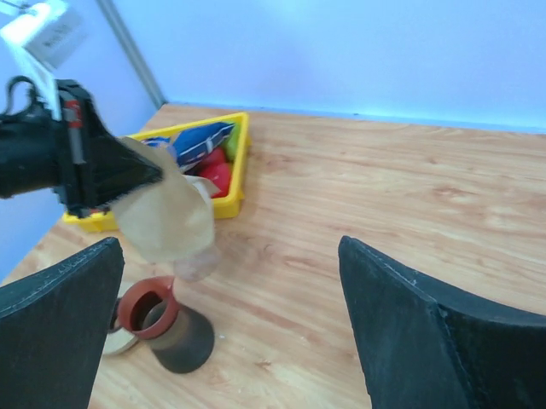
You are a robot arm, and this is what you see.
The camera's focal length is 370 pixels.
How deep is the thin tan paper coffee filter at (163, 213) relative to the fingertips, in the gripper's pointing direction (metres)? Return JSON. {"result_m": 0.136}
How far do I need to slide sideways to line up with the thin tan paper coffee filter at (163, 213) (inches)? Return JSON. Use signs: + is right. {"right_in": -2.4}
